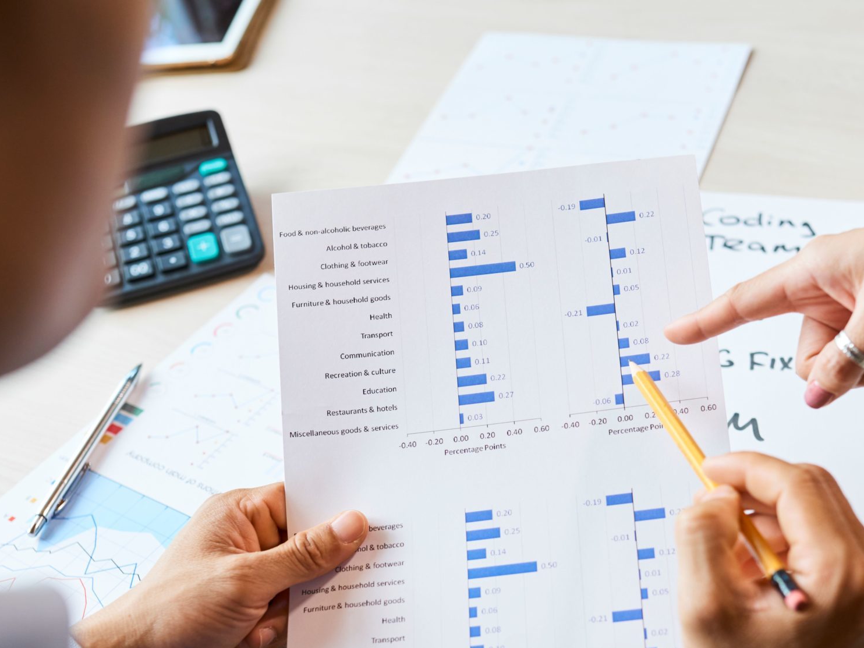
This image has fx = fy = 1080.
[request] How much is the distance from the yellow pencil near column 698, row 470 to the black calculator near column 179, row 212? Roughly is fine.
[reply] ~42 cm
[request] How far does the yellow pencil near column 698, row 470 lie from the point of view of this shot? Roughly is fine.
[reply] ~51 cm
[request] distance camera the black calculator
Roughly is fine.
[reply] ~74 cm
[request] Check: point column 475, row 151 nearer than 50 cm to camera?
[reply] no
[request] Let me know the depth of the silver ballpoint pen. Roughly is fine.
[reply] ~62 cm
